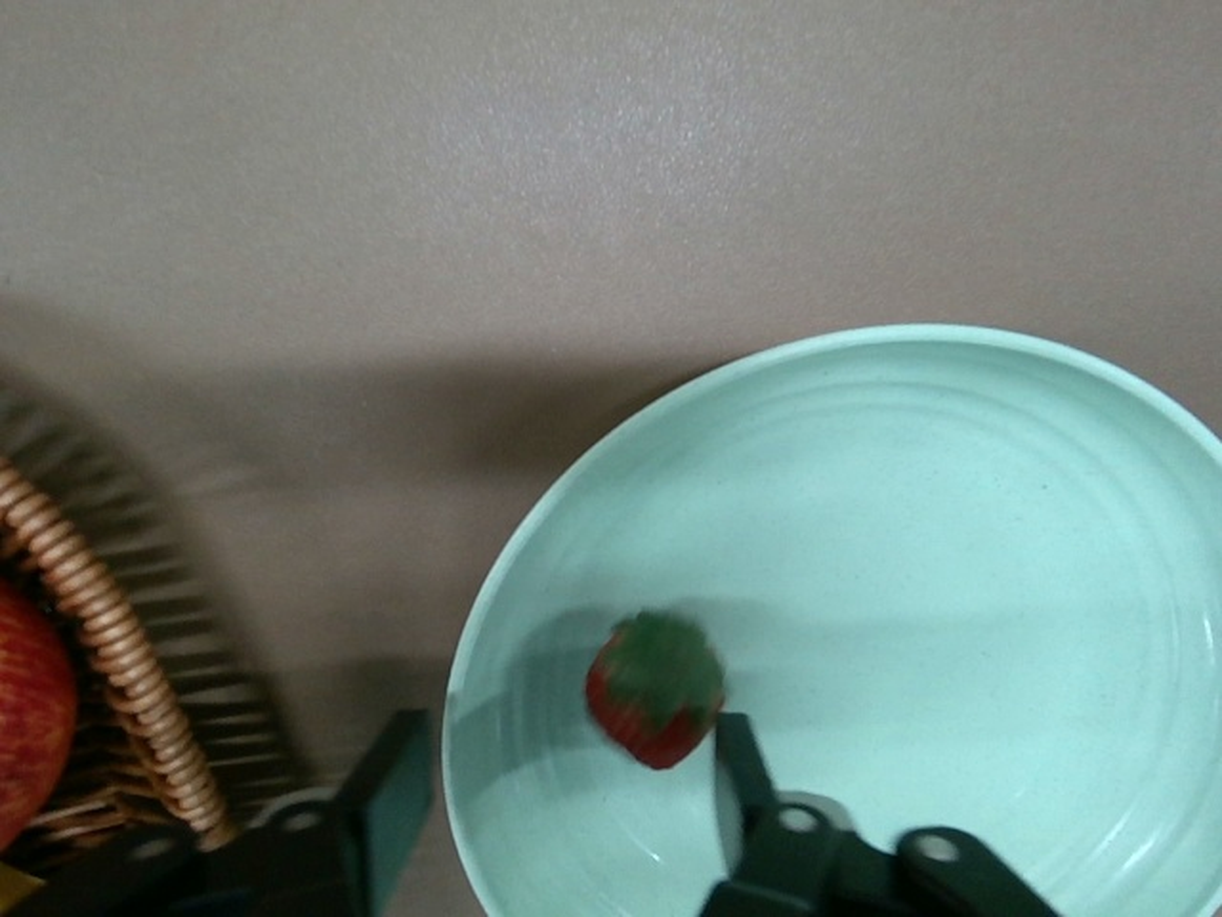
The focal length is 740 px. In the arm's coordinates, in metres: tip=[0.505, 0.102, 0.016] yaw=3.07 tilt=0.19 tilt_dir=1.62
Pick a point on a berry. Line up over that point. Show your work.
Berry: pixel (655, 688)
Where the gripper would land: (573, 698)
Gap right in the image ≈ 0.019 m
Gap up in the image ≈ 0.012 m
Image right, in the arm's axes = (cos(yaw), sin(yaw)) = (cos(3.07), sin(3.07)) = (-0.997, 0.072)
Image up, in the arm's axes = (-sin(yaw), cos(yaw)) = (-0.072, -0.997)
Move = gap right × image right + gap up × image up = 0.019 × (-0.997, 0.072) + 0.012 × (-0.072, -0.997) = (-0.020, -0.011) m
Goal = tip + move = (0.505, 0.102) + (-0.020, -0.011) = (0.485, 0.091) m
Distance to move = √((-0.020)² + (-0.011)²) = 0.023 m
Already lined up (within 0.02 m)? 0.023 ≥ 0.02, so no
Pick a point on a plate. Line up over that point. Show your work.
Plate: pixel (917, 554)
Where the gripper would land: (573, 698)
Gap right in the image ≈ 0.085 m
Gap up in the image ≈ 0.033 m
Image right, in the arm's axes = (cos(yaw), sin(yaw)) = (cos(3.07), sin(3.07)) = (-0.997, 0.072)
Image up, in the arm's axes = (-sin(yaw), cos(yaw)) = (-0.072, -0.997)
Move = gap right × image right + gap up × image up = 0.085 × (-0.997, 0.072) + 0.033 × (-0.072, -0.997) = (-0.087, -0.027) m
Goal = tip + move = (0.505, 0.102) + (-0.087, -0.027) = (0.418, 0.075) m
Distance to move = √((-0.087)² + (-0.027)²) = 0.091 m
Already lined up (within 0.02 m)? 0.091 ≥ 0.02, so no
